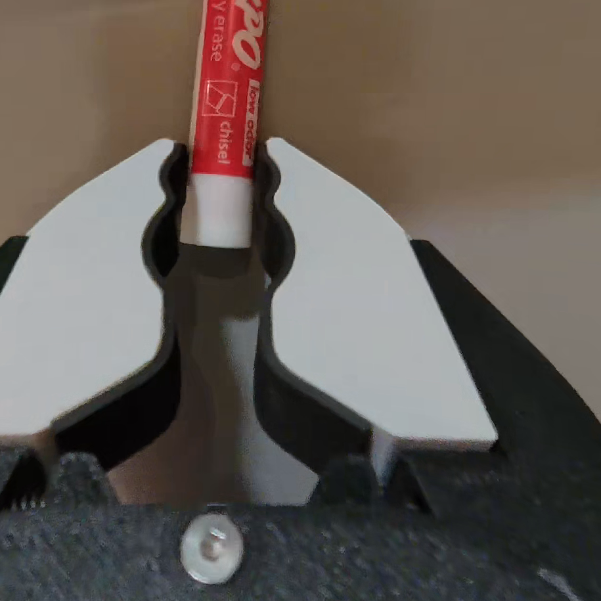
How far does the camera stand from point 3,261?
0.274ft

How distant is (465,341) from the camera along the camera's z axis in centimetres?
8.3

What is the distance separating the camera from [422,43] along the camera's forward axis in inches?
5.70

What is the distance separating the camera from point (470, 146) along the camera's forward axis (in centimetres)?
15.2

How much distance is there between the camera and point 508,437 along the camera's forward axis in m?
0.073

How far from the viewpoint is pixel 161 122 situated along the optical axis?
0.137 m

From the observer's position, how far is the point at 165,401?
0.079 m

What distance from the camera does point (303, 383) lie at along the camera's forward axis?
74 mm
